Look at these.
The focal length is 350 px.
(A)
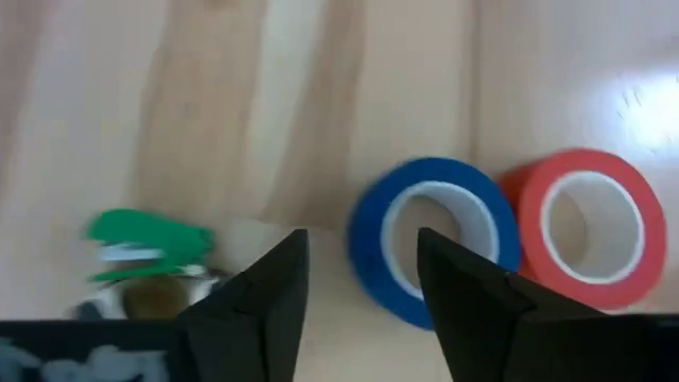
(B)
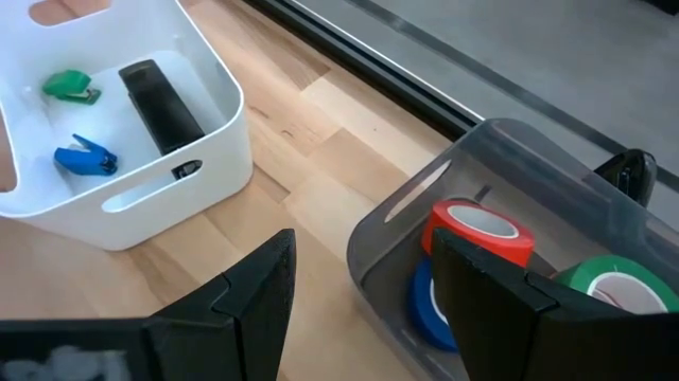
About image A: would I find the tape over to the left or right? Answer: right
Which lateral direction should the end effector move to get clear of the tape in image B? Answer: left
